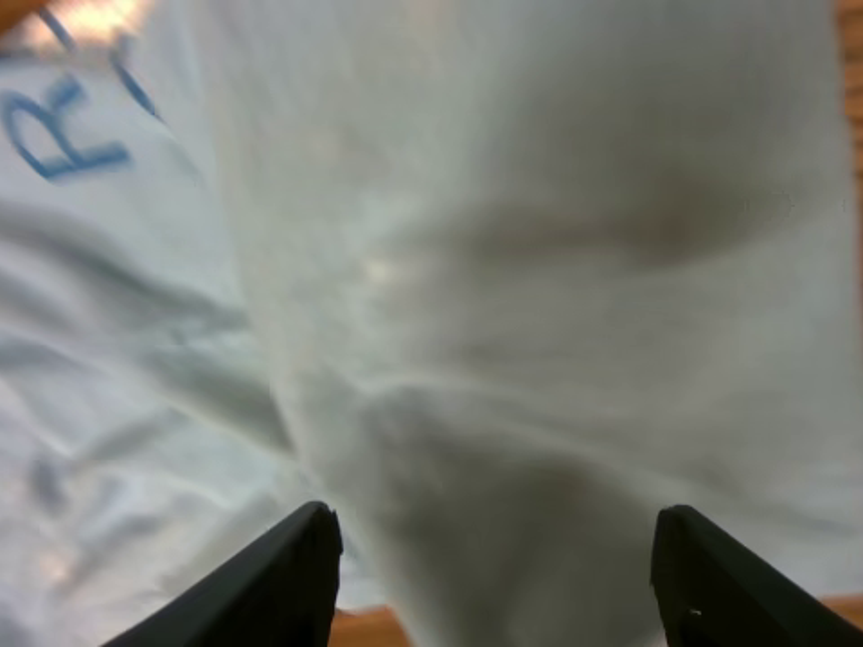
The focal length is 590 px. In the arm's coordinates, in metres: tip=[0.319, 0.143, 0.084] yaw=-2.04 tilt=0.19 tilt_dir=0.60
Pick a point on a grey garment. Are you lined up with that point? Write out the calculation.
Grey garment: at (538, 182)
Going straight down, the gripper lands at: (543, 343)
Offset right in the image ≈ -0.004 m
Offset up in the image ≈ 0.047 m
Image right, in the arm's axes = (cos(yaw), sin(yaw)) = (cos(-2.04), sin(-2.04)) = (-0.452, -0.892)
Image up, in the arm's axes = (-sin(yaw), cos(yaw)) = (0.892, -0.452)
Move = offset right × image right + offset up × image up = -0.004 × (-0.452, -0.892) + 0.047 × (0.892, -0.452) = (0.044, -0.018) m
Target = tip + move = (0.319, 0.143) + (0.044, -0.018) = (0.363, 0.125) m
Distance to move = √(0.044² + (-0.018)²) = 0.048 m
Lined up (within 0.02 m)? 0.048 ≥ 0.02, so no
